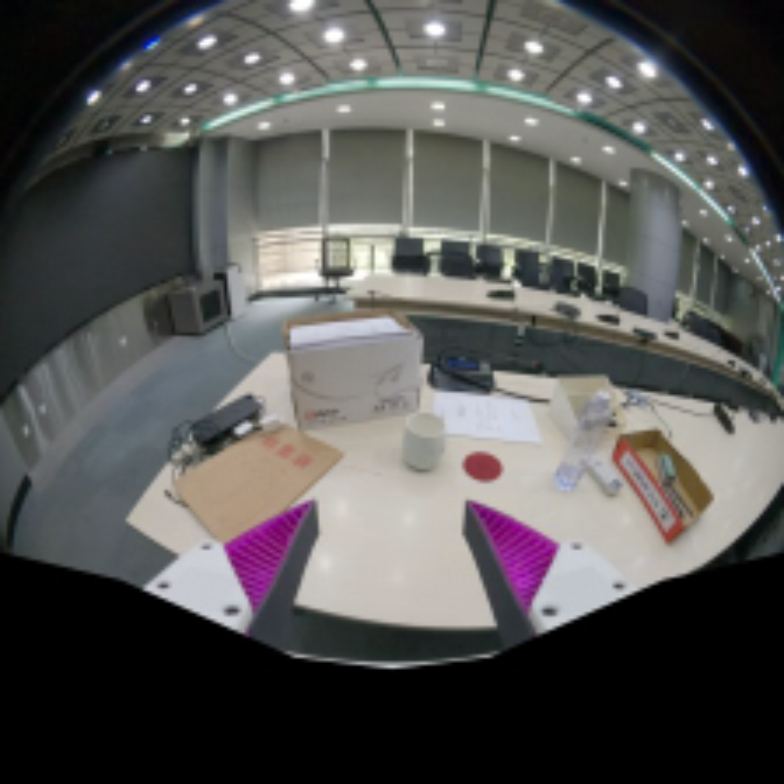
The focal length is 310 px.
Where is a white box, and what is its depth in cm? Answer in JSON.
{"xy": [355, 369], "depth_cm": 69.1}
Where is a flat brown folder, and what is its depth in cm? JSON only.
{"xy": [253, 477], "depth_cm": 58.7}
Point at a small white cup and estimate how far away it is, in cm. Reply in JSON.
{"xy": [425, 442], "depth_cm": 59.4}
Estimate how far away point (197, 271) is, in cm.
351.3
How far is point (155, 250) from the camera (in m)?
2.600
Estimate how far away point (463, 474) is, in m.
0.631
